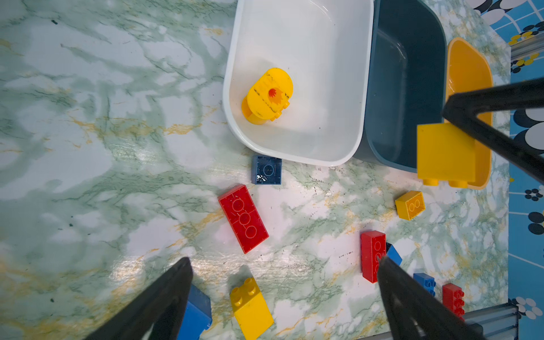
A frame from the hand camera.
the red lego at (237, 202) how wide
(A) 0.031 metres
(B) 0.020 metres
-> (A) 0.031 metres
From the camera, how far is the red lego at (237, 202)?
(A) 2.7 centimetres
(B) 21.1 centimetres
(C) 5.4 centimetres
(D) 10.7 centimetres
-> (B) 21.1 centimetres
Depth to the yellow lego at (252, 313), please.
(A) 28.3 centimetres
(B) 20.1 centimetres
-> (B) 20.1 centimetres
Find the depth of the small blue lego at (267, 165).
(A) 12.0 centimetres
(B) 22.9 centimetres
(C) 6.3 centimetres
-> (B) 22.9 centimetres
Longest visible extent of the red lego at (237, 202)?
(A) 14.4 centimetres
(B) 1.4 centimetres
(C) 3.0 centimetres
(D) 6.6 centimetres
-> (D) 6.6 centimetres
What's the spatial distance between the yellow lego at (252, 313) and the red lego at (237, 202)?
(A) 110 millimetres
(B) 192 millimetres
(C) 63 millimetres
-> (A) 110 millimetres
